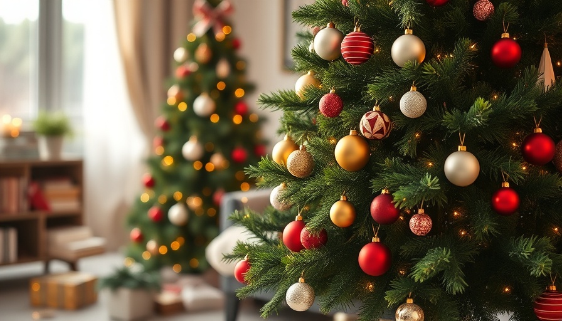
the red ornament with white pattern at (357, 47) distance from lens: 1844mm
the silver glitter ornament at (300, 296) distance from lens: 1901mm
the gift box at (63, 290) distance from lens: 3573mm
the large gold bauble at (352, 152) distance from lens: 1847mm
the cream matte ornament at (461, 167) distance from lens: 1740mm
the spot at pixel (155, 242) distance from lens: 3896mm
